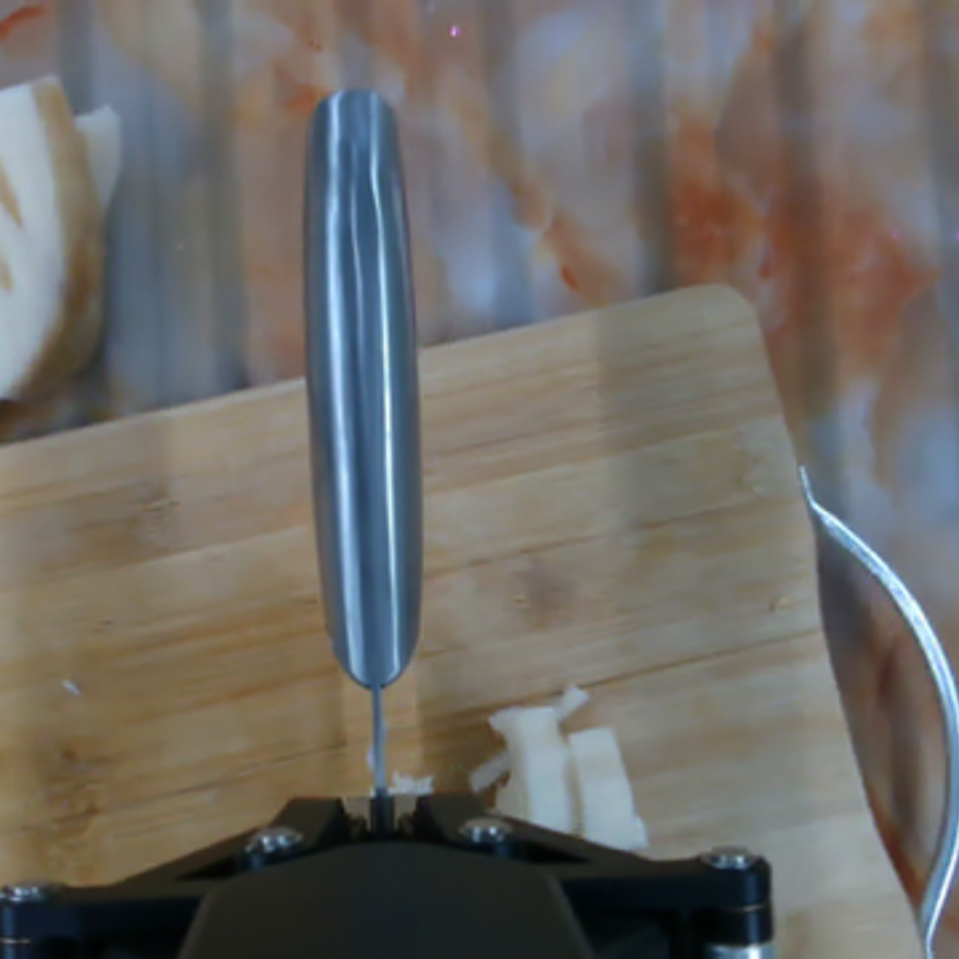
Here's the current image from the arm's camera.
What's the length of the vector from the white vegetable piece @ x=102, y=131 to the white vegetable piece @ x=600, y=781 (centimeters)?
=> ~21.4 cm
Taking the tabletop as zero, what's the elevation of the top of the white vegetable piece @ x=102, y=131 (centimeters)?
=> ~2.0 cm
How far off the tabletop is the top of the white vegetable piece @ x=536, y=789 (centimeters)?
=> ~3.7 cm
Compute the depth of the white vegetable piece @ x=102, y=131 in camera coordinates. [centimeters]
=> ~32.7 cm
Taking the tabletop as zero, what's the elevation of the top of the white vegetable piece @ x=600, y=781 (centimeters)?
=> ~3.7 cm
